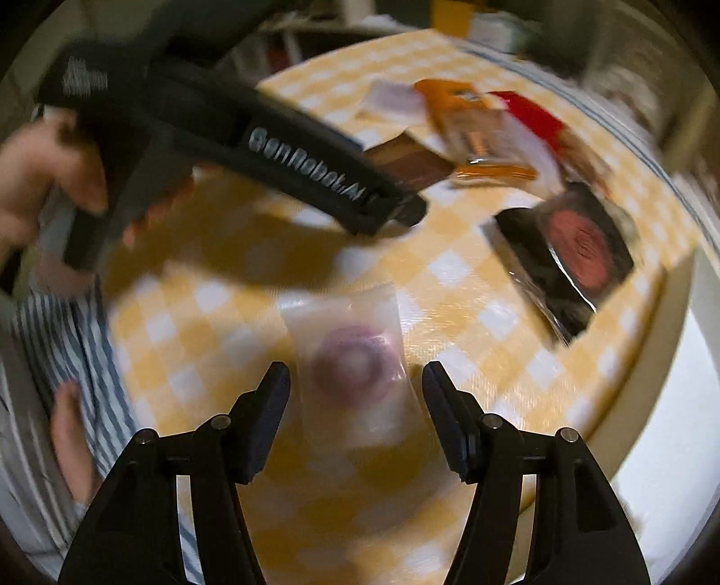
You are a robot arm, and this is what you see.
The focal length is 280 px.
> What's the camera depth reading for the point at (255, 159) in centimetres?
roughly 6.2 centimetres
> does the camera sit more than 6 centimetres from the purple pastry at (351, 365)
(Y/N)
Y
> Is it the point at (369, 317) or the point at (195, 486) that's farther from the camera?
the point at (369, 317)
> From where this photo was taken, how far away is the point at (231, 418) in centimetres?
roughly 7.2 centimetres
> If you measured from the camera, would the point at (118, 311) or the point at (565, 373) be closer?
the point at (565, 373)
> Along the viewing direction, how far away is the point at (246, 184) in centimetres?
roughly 18.0 centimetres
